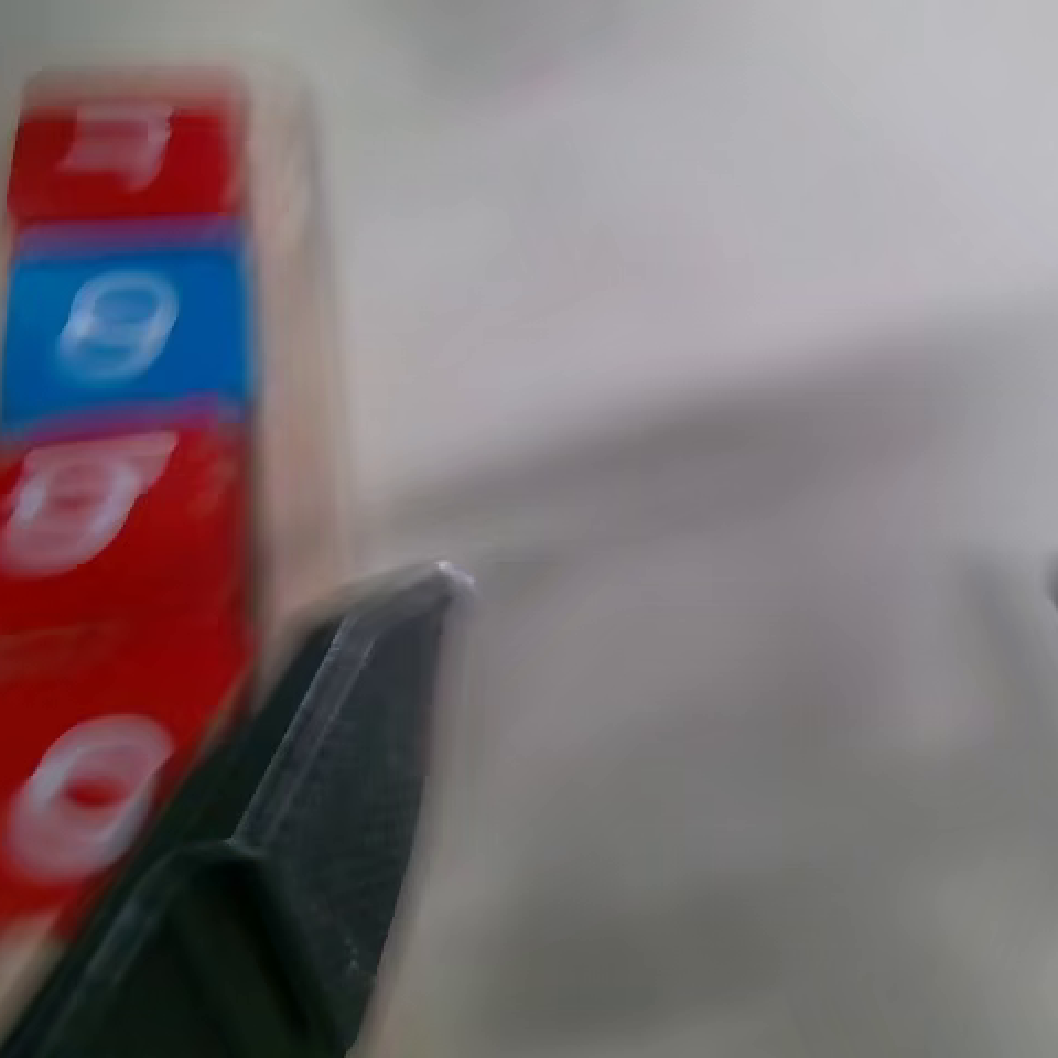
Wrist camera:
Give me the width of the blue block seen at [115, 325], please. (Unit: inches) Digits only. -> 1.3
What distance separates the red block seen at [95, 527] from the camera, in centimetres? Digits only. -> 10.9
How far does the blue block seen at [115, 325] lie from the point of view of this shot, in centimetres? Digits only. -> 12.2
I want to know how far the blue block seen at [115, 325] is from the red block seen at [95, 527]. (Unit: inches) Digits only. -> 1.3
